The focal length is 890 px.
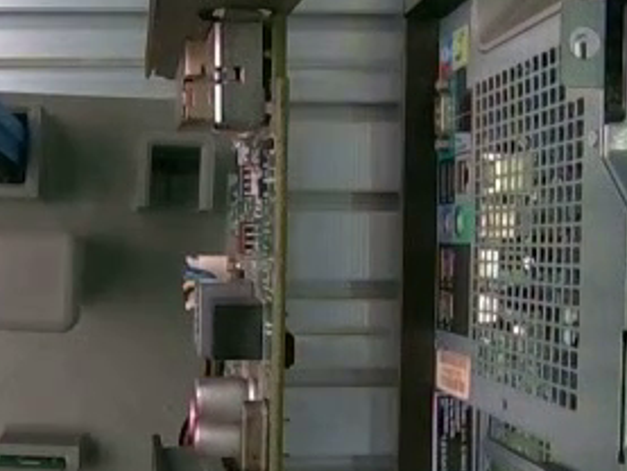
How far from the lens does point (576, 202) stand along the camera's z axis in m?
0.278

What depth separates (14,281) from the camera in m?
0.242

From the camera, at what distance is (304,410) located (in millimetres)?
405

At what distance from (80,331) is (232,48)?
0.280 m

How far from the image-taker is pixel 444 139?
38.7cm

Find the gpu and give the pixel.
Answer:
(259,309)

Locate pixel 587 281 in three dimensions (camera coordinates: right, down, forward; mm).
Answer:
(77, 14, 270)

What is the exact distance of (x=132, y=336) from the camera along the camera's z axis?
1.264 feet

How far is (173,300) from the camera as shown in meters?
0.389

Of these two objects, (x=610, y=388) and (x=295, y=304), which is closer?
(x=610, y=388)

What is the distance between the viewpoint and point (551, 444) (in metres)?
0.291

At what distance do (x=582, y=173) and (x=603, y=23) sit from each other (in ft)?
0.136

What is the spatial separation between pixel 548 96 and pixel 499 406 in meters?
0.110

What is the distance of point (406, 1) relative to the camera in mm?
396

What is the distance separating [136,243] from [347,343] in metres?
0.105

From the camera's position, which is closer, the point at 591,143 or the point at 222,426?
the point at 222,426

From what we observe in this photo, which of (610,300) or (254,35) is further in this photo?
(610,300)

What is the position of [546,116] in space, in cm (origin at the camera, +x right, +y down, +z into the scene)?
(7.3, -3.7, 30.5)
